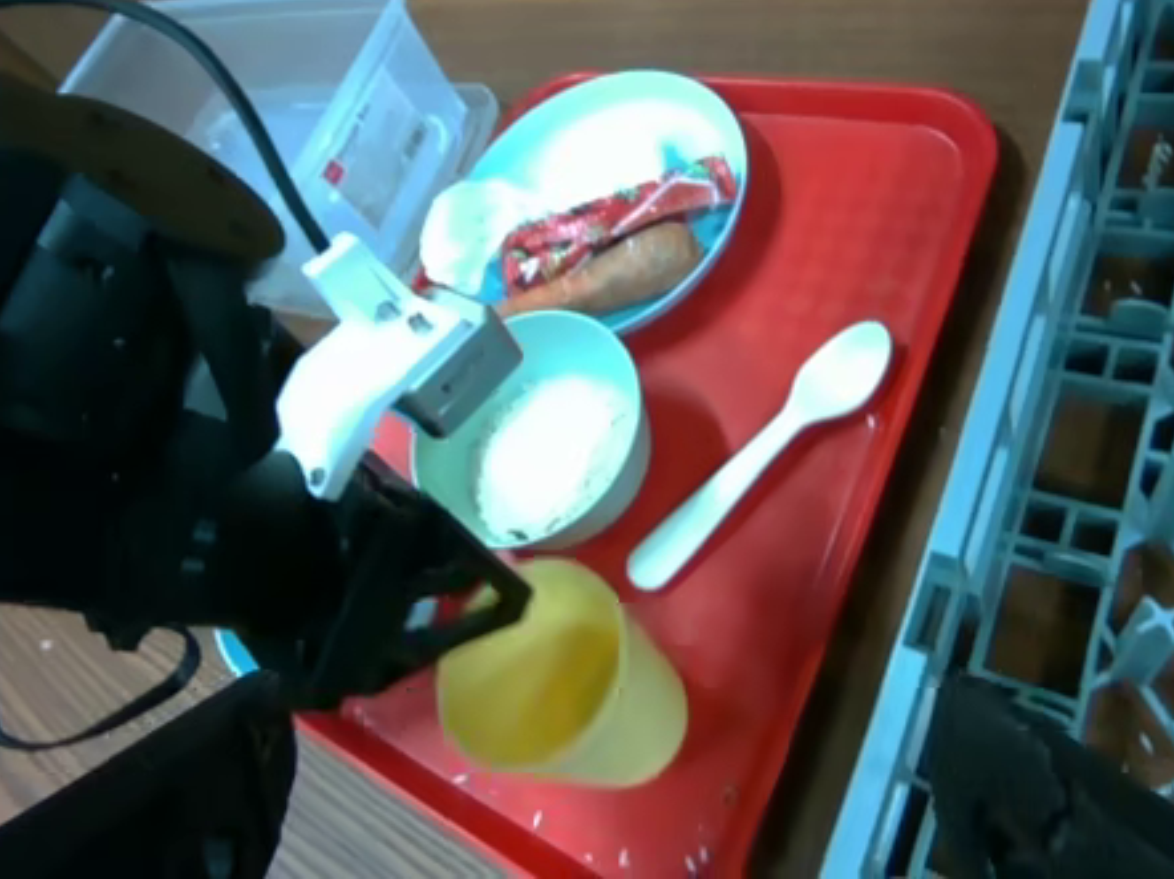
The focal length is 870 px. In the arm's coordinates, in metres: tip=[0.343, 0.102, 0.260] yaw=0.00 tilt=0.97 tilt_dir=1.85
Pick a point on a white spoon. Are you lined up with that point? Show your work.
White spoon: pixel (840, 375)
Spot straight below the gripper: (840, 797)
Offset right in the image ≈ 0.007 m
Offset up in the image ≈ 0.176 m
Image right, in the arm's axes = (cos(yaw), sin(yaw)) = (cos(0.00), sin(0.00)) = (1.000, 0.000)
Image up, in the arm's axes = (-sin(yaw), cos(yaw)) = (0.000, 1.000)
Move = offset right × image right + offset up × image up = 0.007 × (1.000, 0.000) + 0.176 × (0.000, 1.000) = (0.007, 0.176) m
New position = tip + move = (0.343, 0.102) + (0.007, 0.176) = (0.350, 0.278) m
Distance to move = √(0.007² + 0.176²) = 0.176 m
Lined up (within 0.02 m)? 0.176 ≥ 0.02, so no
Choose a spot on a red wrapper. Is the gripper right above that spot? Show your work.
Red wrapper: pixel (551, 242)
Spot straight below the gripper: (840, 797)
Offset right in the image ≈ -0.134 m
Offset up in the image ≈ 0.278 m
Image right, in the arm's axes = (cos(yaw), sin(yaw)) = (cos(0.00), sin(0.00)) = (1.000, 0.000)
Image up, in the arm's axes = (-sin(yaw), cos(yaw)) = (0.000, 1.000)
Move = offset right × image right + offset up × image up = -0.134 × (1.000, 0.000) + 0.278 × (0.000, 1.000) = (-0.134, 0.278) m
New position = tip + move = (0.343, 0.102) + (-0.134, 0.278) = (0.209, 0.380) m
Distance to move = √((-0.134)² + 0.278²) = 0.309 m
Lined up (within 0.02 m)? 0.309 ≥ 0.02, so no
